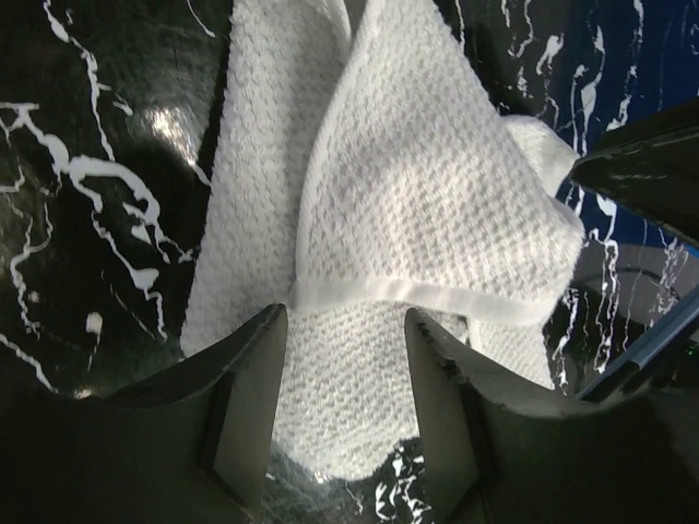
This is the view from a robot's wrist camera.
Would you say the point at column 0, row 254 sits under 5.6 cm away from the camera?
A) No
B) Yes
A
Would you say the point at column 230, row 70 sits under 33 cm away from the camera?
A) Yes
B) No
A
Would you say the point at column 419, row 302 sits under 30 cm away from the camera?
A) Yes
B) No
A
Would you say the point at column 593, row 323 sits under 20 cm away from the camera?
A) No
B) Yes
A
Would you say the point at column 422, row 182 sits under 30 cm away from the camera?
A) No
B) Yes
B
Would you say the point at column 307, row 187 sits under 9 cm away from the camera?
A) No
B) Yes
A
